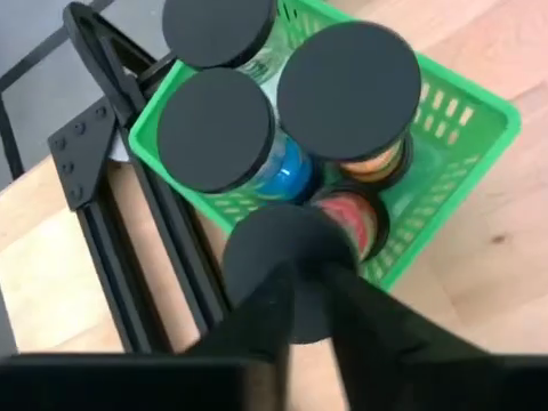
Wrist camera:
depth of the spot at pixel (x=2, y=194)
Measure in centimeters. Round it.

Approximately 31 centimeters.

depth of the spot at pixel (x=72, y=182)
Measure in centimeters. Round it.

Approximately 25 centimeters.

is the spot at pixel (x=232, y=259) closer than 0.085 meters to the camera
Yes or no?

No.

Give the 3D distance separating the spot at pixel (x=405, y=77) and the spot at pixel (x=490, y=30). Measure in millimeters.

Approximately 130 millimeters.

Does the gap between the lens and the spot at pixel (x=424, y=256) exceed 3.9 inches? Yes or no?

Yes.

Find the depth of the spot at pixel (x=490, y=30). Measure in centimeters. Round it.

Approximately 20 centimeters.

